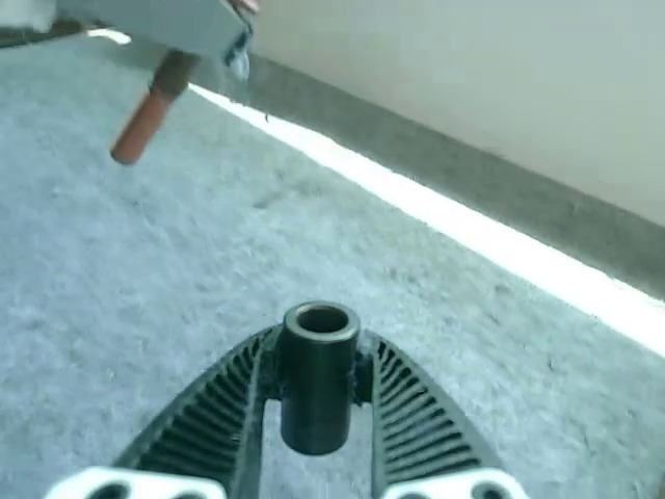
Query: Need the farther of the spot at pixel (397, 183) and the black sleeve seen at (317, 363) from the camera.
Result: The spot at pixel (397, 183).
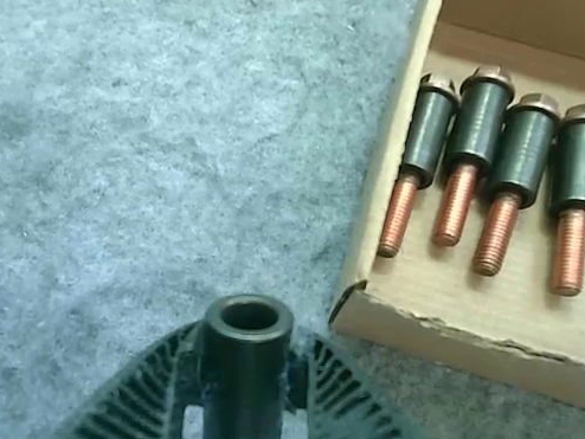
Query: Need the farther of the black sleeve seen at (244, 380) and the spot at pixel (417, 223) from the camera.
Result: The spot at pixel (417, 223).
